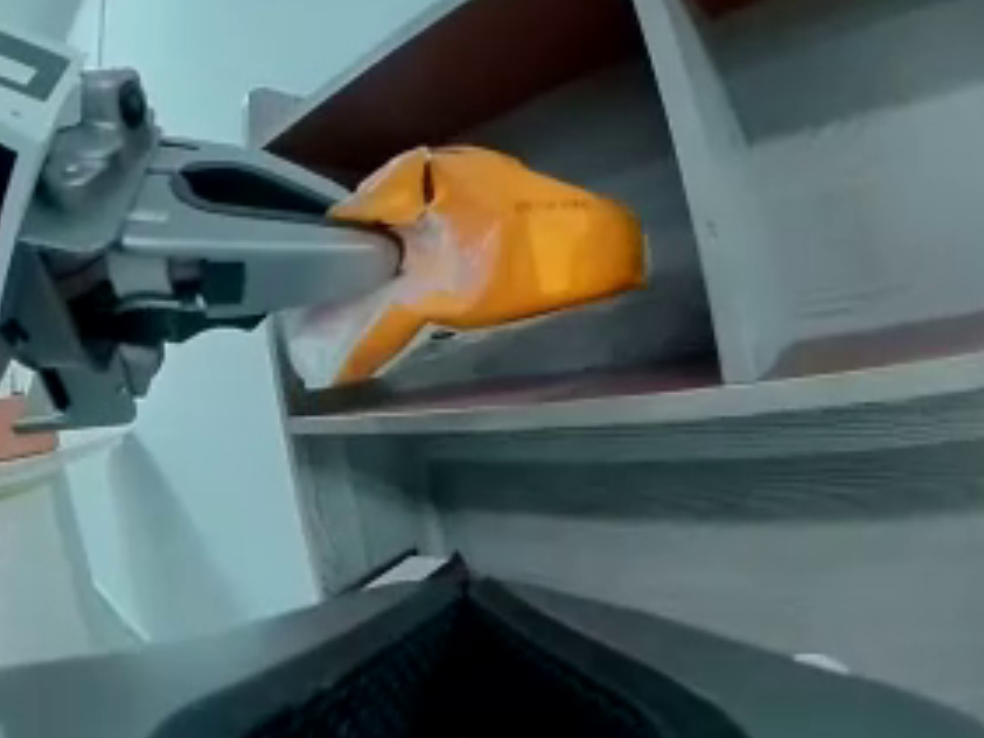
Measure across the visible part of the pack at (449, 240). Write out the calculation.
Actual size ≈ 7.0 cm
Opposite edges: (417, 147), (479, 326)
Apparent size = √((479 - 417)² + (326 - 147)²) = 189 px
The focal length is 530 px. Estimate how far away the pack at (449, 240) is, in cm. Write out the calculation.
Distance = focal length × actual size / apparent size = 530 × 7.0 / 189 = 19.6 cm
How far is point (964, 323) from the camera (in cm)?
19.3
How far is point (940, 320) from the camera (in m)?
0.228
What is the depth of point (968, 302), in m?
0.219
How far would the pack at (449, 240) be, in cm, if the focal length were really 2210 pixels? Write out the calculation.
Distance = focal length × actual size / apparent size = 2210 × 7.0 / 189 = 81.9 cm
